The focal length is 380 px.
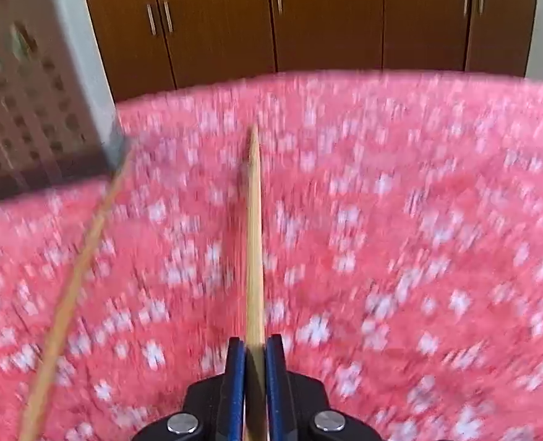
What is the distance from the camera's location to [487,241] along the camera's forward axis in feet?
0.581

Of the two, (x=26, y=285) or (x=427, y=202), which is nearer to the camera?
(x=26, y=285)

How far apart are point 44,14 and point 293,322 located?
0.209 meters

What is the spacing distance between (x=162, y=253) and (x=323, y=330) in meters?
0.090

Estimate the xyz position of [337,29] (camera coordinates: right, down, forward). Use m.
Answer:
(0.245, -0.704, 1.267)

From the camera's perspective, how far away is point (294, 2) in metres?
1.182

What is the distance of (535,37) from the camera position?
1262 mm

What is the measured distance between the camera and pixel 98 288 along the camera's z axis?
172mm

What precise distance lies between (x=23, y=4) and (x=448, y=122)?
305 mm

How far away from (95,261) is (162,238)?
1.52 inches

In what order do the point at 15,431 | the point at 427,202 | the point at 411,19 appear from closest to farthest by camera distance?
the point at 15,431 → the point at 427,202 → the point at 411,19

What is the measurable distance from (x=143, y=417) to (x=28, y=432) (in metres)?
0.054

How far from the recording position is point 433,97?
311 mm

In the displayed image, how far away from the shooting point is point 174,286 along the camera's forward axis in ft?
0.558

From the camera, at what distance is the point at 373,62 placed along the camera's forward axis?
1.366 metres

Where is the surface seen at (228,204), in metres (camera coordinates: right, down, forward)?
(-0.024, -0.009, 0.211)

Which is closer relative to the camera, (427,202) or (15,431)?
(15,431)

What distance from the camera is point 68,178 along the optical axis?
0.795 ft

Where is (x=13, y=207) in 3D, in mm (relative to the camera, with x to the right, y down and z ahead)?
(-186, -13, 231)

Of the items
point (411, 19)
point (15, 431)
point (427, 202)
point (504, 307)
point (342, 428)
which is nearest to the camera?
point (342, 428)

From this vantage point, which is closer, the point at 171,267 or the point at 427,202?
the point at 171,267

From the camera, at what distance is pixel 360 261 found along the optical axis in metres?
0.174

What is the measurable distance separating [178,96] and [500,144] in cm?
27.7
